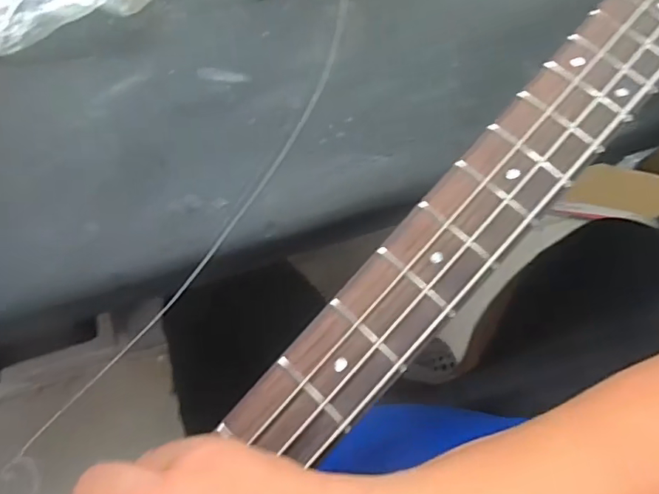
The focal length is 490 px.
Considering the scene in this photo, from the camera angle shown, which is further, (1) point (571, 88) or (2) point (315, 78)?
(2) point (315, 78)

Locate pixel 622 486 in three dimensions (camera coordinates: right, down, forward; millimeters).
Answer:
(101, 83, 200)

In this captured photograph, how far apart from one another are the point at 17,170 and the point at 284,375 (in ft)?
0.750

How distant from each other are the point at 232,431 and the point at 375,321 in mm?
85

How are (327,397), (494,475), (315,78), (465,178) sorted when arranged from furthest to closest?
(315,78)
(465,178)
(327,397)
(494,475)

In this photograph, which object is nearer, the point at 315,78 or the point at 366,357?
the point at 366,357

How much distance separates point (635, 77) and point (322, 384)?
0.810ft

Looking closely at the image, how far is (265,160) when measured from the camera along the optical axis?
326 mm

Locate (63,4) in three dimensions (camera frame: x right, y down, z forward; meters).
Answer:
(-0.202, -0.184, 0.334)

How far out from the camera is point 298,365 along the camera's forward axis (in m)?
0.240

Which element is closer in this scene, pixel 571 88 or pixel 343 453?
pixel 571 88

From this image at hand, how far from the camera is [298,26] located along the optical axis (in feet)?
1.167

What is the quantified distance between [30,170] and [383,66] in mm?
256

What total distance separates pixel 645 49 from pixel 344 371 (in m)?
0.254

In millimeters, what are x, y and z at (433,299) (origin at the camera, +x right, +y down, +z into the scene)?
(49, 25, 257)

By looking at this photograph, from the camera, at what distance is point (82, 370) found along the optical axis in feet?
2.489

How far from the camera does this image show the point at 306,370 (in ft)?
0.788

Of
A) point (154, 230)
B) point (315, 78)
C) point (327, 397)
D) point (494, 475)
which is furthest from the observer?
point (315, 78)

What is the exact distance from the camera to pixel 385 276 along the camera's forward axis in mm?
256

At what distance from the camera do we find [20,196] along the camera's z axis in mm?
303

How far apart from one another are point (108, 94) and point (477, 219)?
254 millimetres

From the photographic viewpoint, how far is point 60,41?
329 mm

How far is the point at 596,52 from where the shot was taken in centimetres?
30.1
